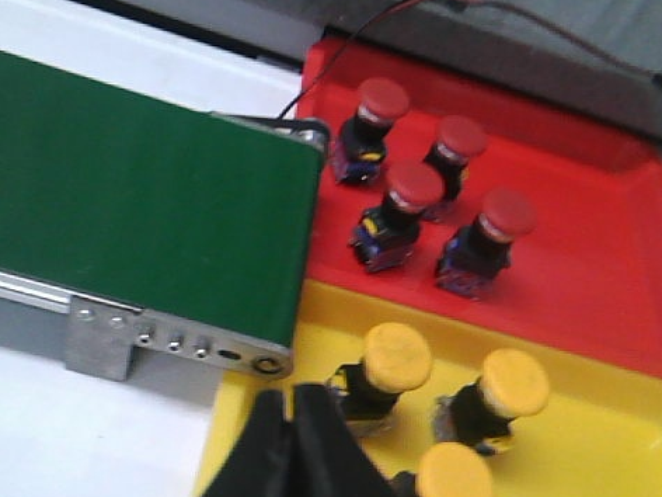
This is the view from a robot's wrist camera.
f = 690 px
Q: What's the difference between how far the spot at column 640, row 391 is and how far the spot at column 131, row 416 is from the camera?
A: 3.9in
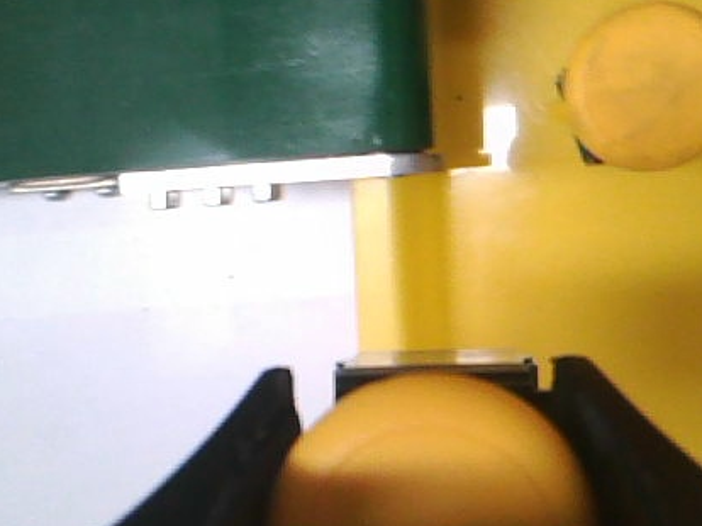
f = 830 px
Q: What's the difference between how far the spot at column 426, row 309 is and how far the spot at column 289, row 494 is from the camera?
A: 6.7in
